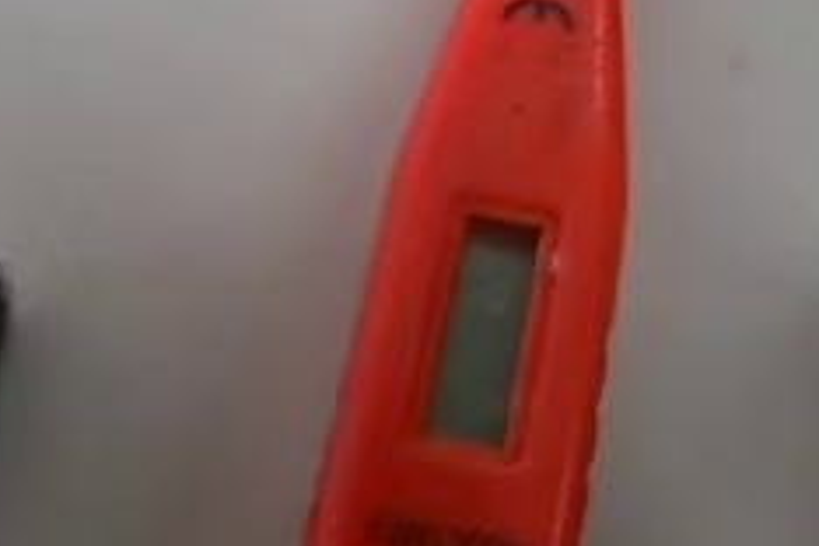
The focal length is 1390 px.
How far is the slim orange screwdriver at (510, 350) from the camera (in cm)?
8.8
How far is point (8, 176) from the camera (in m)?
0.103
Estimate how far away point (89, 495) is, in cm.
9.5
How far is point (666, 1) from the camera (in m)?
0.107
